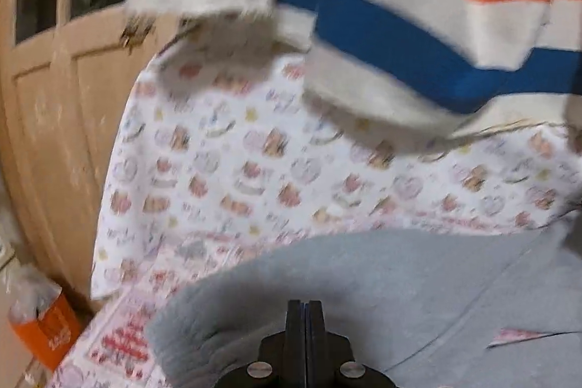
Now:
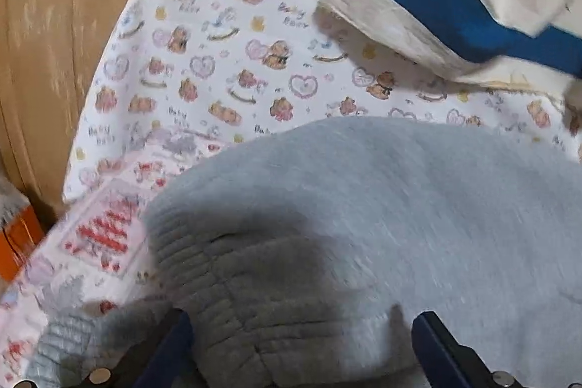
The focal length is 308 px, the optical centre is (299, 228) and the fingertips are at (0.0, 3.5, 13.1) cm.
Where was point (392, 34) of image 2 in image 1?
[377, 106]
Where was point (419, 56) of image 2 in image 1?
[409, 123]
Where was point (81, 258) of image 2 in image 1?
[107, 366]
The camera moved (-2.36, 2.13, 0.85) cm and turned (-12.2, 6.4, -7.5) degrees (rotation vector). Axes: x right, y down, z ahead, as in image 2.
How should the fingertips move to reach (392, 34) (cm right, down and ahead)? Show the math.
Match in image 1: (377, 106)
Lens distortion: too large to triangulate
Depth ~ 24.6 cm
Right of the camera ~ 9.0 cm
Down from the camera ~ -18.9 cm
Offset = (right, down, depth) - fingertips = (9.0, -18.9, 24.6) - (0.0, 3.5, 13.1) = (9.0, -22.4, 11.5) cm
Between the fingers? no
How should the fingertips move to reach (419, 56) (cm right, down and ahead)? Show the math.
Match in image 1: (409, 123)
Lens distortion: too large to triangulate
Depth ~ 25.6 cm
Right of the camera ~ 12.0 cm
Down from the camera ~ -17.2 cm
Offset = (right, down, depth) - fingertips = (12.0, -17.2, 25.6) - (0.0, 3.5, 13.1) = (12.0, -20.7, 12.5) cm
Between the fingers? no
